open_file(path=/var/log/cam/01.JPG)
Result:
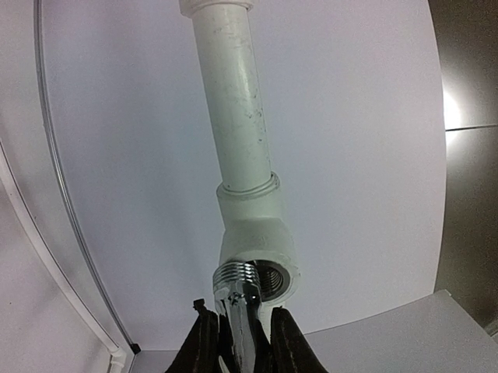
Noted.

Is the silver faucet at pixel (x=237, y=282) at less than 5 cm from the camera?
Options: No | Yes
No
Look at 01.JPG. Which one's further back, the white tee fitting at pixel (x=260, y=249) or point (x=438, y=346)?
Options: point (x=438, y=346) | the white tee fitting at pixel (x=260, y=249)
point (x=438, y=346)
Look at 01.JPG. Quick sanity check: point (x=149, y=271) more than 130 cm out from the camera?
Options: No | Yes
No
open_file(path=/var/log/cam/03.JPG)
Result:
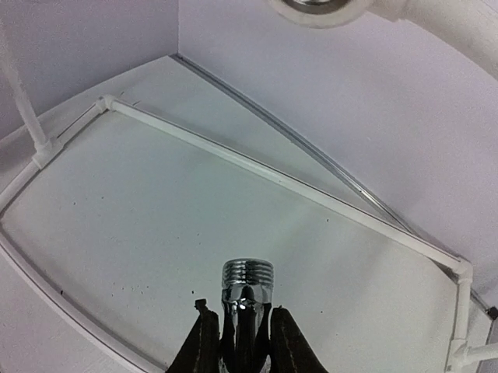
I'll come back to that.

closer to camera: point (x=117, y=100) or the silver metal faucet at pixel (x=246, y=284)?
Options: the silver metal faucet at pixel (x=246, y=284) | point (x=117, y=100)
the silver metal faucet at pixel (x=246, y=284)
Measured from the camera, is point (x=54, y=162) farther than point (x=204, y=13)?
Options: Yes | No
No
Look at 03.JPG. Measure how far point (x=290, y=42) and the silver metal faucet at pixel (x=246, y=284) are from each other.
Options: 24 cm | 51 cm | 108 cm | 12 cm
51 cm
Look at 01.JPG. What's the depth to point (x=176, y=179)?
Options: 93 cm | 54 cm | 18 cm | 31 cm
54 cm
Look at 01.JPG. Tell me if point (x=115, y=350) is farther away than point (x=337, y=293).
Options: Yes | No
No
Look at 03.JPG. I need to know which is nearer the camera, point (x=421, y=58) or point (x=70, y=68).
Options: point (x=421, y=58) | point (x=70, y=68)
point (x=421, y=58)
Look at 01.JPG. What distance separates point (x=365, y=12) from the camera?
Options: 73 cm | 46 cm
46 cm
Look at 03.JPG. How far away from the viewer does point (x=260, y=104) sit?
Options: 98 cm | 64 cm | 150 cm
64 cm
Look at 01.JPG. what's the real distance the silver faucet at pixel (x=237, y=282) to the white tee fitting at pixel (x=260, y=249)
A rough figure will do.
2 cm
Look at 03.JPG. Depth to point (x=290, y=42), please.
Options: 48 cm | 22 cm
48 cm
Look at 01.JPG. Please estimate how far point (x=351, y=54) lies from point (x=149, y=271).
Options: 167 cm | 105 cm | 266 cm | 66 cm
66 cm
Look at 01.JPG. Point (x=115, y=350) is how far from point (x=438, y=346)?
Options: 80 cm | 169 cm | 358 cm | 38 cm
80 cm
